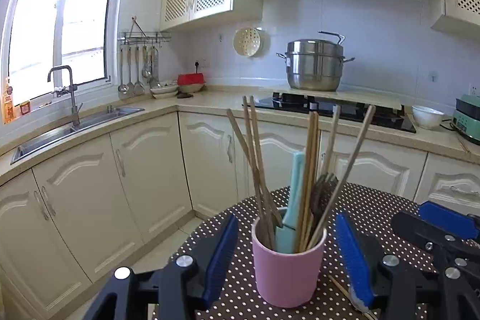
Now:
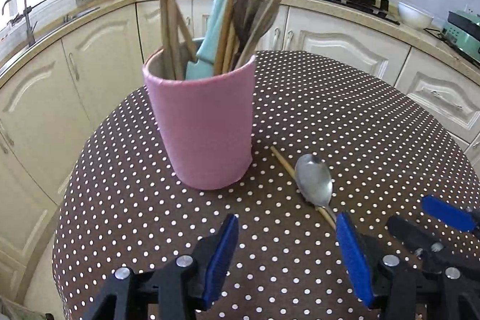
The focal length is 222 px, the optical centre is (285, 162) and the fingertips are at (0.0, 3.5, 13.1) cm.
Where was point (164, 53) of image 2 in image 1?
[260, 221]
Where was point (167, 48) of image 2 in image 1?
[262, 218]
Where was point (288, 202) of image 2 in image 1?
[343, 312]
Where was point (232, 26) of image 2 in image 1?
[307, 206]
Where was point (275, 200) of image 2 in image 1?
[335, 311]
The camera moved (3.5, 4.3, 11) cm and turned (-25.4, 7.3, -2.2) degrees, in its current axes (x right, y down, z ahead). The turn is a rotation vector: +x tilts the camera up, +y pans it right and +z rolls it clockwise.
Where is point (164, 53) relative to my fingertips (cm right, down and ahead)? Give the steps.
In image 1: (260, 221)
Lens distortion: too large to triangulate
Estimated depth: about 13.3 cm
Right of the camera: about -9.1 cm
Down from the camera: about -8.2 cm
Offset = (right, down, depth) - fingertips = (-9.1, -8.2, 13.3) - (0.0, 3.5, 13.1) = (-9.1, -11.7, 0.2) cm
Between the fingers? no
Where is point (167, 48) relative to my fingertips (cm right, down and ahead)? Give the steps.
In image 1: (262, 218)
Lens distortion: too large to triangulate
Estimated depth: about 13.0 cm
Right of the camera: about -8.7 cm
Down from the camera: about -8.3 cm
Offset = (right, down, depth) - fingertips = (-8.7, -8.3, 13.0) - (0.0, 3.5, 13.1) = (-8.7, -11.8, -0.1) cm
Between the fingers? no
